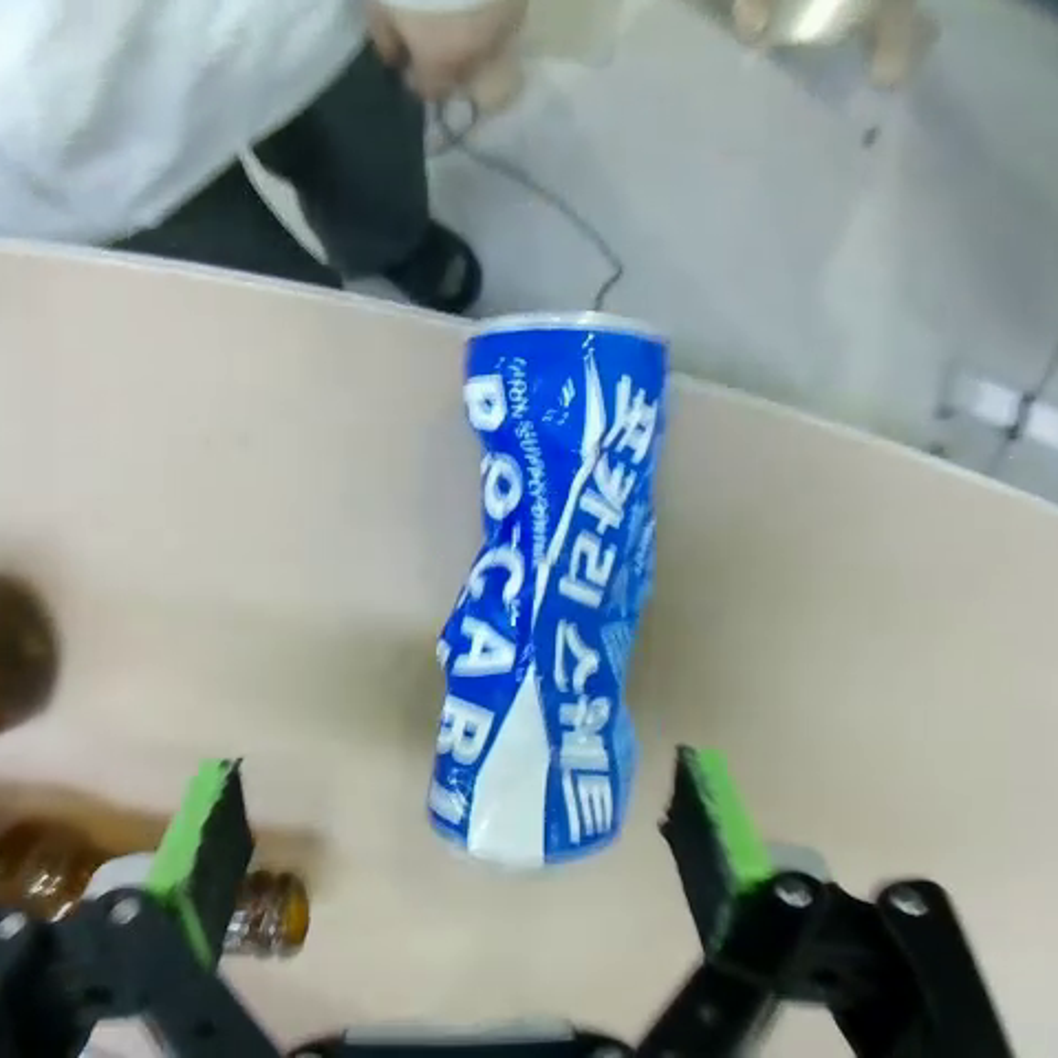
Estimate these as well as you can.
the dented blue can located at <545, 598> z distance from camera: 18 cm
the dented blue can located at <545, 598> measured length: 13 cm
